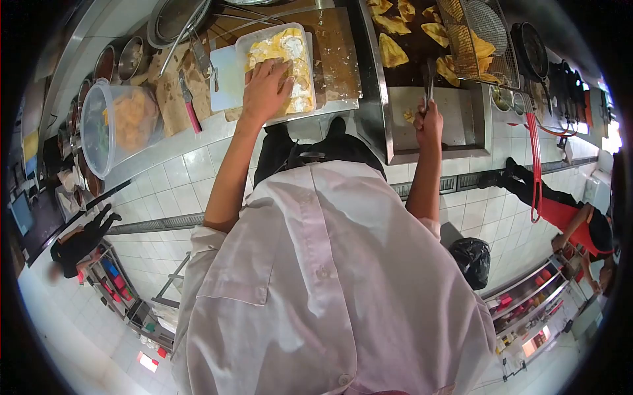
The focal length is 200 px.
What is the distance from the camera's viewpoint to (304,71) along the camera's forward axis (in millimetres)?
403

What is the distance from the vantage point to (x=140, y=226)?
1.75 m

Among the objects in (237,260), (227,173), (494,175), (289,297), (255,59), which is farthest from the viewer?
(494,175)

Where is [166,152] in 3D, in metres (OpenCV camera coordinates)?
(-0.529, -0.159, 0.555)

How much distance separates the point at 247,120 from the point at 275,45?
225mm

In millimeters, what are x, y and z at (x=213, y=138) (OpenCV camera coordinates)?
(-311, -176, 535)

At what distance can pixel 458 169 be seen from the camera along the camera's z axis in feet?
4.17

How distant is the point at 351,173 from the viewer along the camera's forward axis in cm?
29.5

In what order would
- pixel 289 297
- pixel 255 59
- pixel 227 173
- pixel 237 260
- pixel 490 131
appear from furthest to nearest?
pixel 490 131, pixel 255 59, pixel 227 173, pixel 237 260, pixel 289 297

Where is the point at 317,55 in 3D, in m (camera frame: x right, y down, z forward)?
(0.001, -0.357, 0.419)

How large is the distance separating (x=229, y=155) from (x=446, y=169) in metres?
1.50

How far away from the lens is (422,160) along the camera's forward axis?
0.42m

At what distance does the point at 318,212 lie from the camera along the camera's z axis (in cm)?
24.7

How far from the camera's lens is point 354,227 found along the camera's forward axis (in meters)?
0.24

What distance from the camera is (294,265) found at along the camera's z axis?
208 mm

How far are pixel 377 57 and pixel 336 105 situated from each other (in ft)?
0.59

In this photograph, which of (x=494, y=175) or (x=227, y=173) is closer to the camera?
(x=227, y=173)

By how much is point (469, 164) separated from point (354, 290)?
1690 mm

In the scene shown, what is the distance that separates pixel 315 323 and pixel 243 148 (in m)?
0.32

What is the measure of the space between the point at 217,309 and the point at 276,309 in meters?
0.07

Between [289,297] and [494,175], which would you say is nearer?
[289,297]

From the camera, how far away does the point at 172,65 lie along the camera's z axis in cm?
40.9

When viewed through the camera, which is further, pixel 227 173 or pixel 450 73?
pixel 450 73
